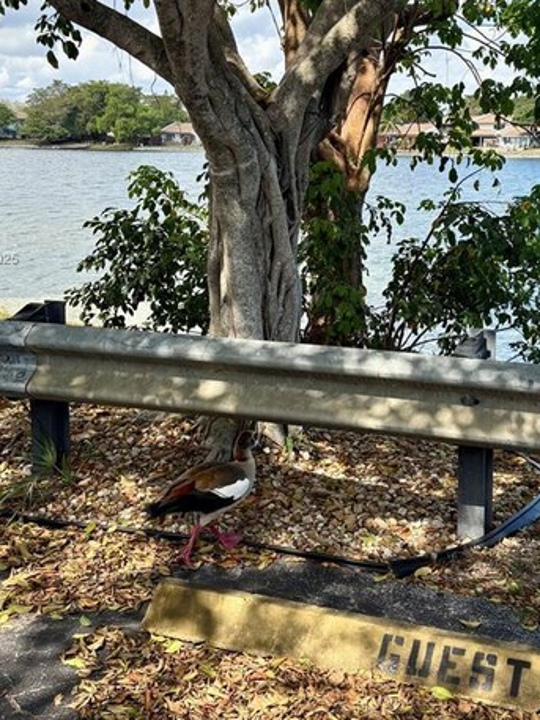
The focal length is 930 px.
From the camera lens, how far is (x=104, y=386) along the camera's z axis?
4.24 m

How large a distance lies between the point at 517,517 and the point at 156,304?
3.82 m

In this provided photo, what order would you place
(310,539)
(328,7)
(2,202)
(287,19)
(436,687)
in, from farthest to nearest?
(2,202) → (287,19) → (328,7) → (310,539) → (436,687)

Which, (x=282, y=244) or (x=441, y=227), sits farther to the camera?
(x=441, y=227)

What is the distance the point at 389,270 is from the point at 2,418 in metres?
4.12

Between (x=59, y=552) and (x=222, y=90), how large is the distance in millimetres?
2286

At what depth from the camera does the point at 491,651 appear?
10.3ft

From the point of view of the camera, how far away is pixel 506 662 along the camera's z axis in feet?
10.1

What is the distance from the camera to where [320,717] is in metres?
2.95

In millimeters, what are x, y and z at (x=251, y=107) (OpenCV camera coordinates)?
(-101, -1331, 4833)

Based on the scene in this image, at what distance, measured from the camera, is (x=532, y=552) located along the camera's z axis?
3982mm

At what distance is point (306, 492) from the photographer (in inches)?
179

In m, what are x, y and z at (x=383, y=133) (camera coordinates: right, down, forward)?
(0.96, -1.92, 7.72)

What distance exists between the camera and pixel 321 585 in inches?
146

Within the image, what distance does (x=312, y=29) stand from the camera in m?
4.90

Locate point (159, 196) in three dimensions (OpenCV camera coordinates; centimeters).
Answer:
(-85, -127, 717)

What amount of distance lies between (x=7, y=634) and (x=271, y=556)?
1.07m

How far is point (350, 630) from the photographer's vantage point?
325 cm

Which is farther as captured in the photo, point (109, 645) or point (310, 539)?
point (310, 539)

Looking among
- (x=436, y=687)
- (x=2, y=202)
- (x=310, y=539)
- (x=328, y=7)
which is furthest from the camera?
(x=2, y=202)

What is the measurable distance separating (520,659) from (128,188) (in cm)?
510

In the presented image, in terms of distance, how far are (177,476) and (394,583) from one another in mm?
1371

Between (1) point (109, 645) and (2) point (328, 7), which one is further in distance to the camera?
(2) point (328, 7)
